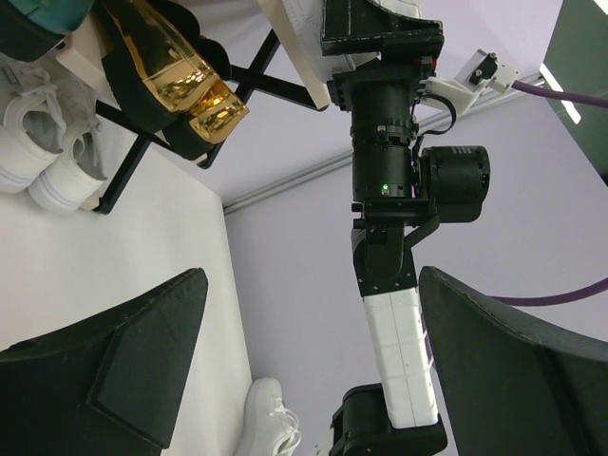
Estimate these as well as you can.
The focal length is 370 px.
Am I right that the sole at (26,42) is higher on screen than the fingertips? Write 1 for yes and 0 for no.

1

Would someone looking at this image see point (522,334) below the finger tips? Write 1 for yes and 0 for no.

1

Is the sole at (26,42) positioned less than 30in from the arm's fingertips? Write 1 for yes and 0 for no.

1

